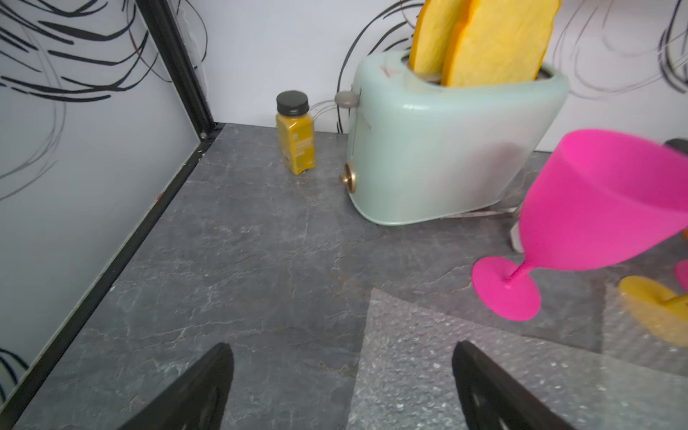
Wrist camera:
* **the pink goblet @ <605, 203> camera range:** 15.5 cm
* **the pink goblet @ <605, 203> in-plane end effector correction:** 17.1 cm to the right / 2.5 cm up
